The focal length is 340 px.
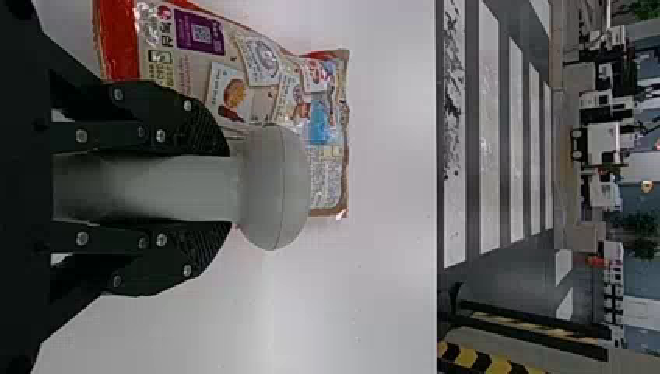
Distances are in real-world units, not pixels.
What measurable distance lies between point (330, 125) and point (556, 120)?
6537 millimetres

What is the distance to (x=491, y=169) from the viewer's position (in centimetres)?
313.8

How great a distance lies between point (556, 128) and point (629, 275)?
26.734 ft

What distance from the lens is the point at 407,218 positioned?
1.635 feet

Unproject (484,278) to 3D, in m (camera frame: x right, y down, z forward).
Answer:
(1.318, 0.816, 2.966)

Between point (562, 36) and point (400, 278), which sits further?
point (562, 36)

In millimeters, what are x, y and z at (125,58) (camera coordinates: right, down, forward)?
(-120, -72, 191)

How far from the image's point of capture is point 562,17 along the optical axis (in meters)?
5.484

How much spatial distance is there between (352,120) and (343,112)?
0.085 metres

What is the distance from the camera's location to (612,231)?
1067.8cm

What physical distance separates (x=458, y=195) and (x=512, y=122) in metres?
1.732

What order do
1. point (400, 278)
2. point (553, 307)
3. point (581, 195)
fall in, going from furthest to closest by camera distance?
point (581, 195), point (553, 307), point (400, 278)

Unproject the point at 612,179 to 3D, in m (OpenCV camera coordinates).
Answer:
(5.973, -0.120, 7.218)

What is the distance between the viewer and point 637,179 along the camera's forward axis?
10331 millimetres

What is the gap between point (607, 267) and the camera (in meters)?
10.619

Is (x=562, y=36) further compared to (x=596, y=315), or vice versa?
(x=596, y=315)

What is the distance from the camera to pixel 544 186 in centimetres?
490.0

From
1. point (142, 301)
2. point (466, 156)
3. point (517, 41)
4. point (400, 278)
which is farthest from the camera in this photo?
point (517, 41)

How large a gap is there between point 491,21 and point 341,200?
11.692ft

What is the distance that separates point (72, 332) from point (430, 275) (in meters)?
0.476

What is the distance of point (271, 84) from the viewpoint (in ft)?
0.800

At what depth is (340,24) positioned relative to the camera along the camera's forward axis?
39.5 centimetres

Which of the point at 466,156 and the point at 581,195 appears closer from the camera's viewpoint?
the point at 466,156
